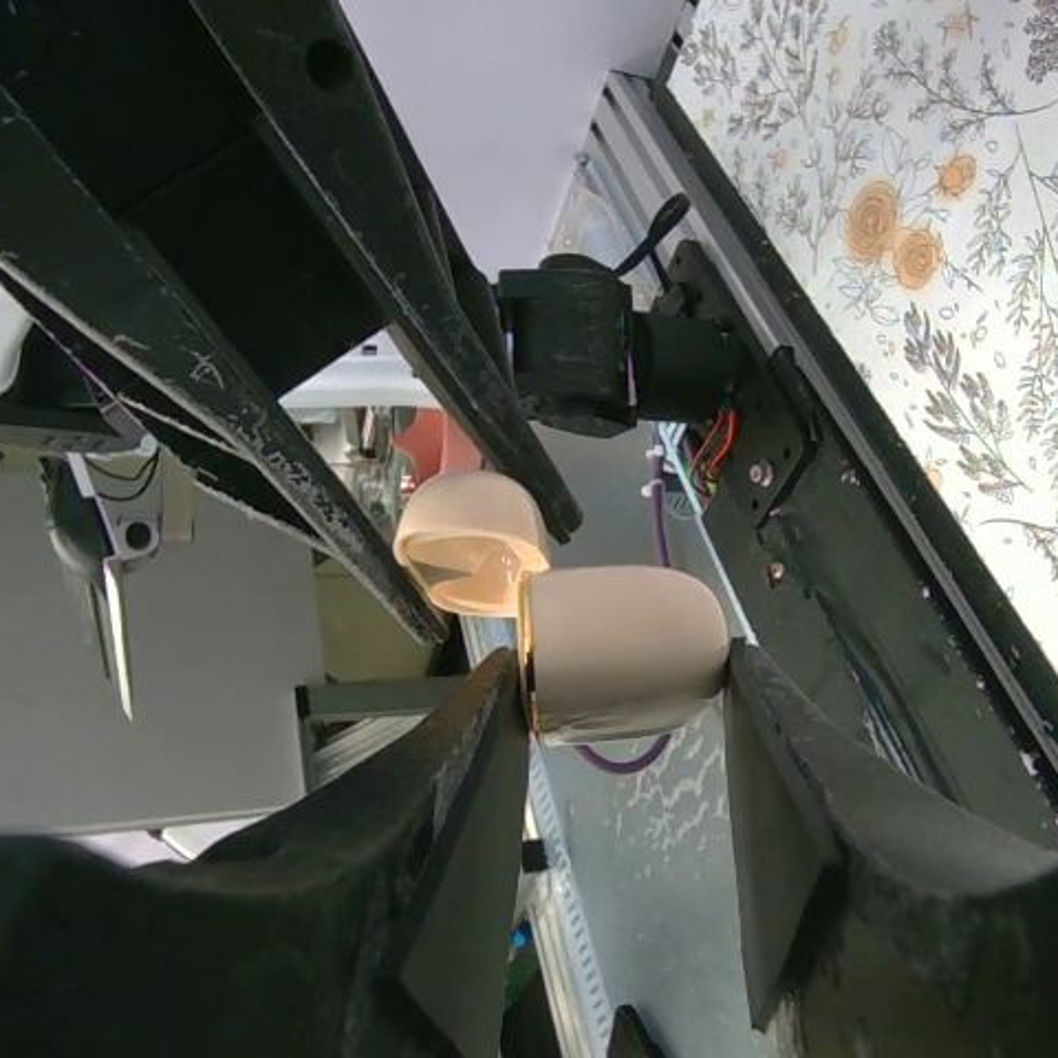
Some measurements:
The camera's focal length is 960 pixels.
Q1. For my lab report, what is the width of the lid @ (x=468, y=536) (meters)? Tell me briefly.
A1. The width across the lid @ (x=468, y=536) works out to 0.024 m.

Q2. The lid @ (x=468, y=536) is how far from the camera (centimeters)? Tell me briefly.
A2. From where the picture was taken, the lid @ (x=468, y=536) is about 14.4 cm away.

